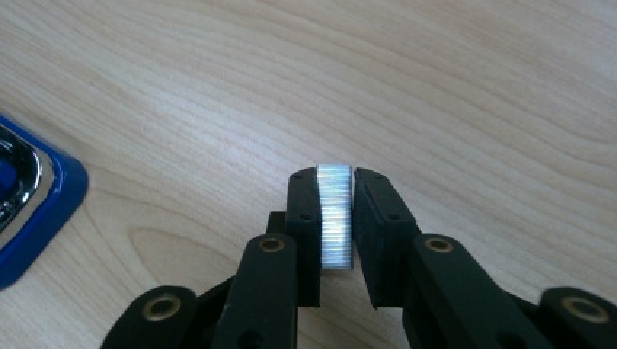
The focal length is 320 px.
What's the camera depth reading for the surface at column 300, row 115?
About 13.1 centimeters from the camera.
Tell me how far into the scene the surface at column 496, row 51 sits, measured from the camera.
13.6 centimeters, roughly.
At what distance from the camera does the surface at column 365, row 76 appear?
I'd say 13.6 centimeters.
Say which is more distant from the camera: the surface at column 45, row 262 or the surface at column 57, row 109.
That would be the surface at column 57, row 109.
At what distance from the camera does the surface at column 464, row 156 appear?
Its depth is about 12.2 centimeters.
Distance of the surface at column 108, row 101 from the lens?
It's about 13.9 centimeters away.
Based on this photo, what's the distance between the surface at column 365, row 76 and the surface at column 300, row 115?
Approximately 3.3 centimeters.
